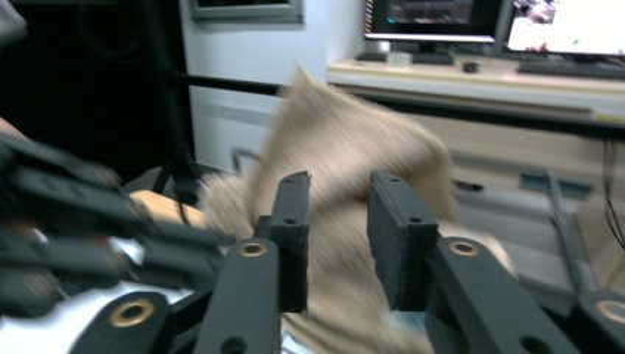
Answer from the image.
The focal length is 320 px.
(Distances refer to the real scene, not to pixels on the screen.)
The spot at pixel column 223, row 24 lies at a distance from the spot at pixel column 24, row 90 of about 83.8 centimetres.
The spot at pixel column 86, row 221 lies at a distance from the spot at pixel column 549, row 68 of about 149.1 centimetres.
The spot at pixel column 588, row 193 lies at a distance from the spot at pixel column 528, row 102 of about 39.5 centimetres.
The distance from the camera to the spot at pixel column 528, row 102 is 106.2 centimetres.
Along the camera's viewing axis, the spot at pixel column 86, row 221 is 13.7 centimetres out.
